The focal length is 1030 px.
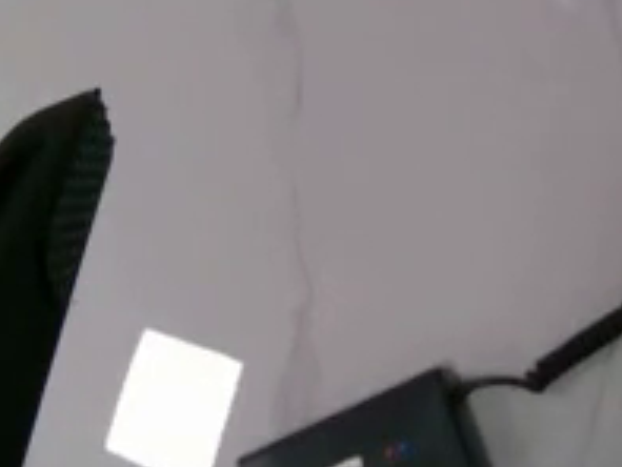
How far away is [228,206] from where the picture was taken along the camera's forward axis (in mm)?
1034

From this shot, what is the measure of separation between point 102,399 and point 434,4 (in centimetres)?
50.8

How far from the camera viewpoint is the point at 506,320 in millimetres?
881

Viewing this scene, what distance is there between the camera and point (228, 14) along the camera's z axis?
1083 mm

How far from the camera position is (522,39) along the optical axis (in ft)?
3.032

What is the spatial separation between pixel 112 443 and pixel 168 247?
197 millimetres

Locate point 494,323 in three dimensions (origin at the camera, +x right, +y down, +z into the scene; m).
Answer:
(0.160, 0.077, 0.886)

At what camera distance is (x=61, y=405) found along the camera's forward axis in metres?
1.078

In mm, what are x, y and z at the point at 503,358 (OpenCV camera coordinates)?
(166, 106, 877)

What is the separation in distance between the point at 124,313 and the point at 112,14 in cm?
33.9

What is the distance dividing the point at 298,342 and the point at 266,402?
0.062m

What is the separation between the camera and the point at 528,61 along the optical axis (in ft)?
3.008

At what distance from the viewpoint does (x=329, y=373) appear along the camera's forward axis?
3.117 feet

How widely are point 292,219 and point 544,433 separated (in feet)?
1.032

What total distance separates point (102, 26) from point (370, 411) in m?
0.551

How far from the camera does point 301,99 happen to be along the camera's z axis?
3.348 feet

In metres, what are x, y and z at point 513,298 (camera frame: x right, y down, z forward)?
(0.176, 0.056, 0.883)

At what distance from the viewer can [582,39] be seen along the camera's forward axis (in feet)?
2.945
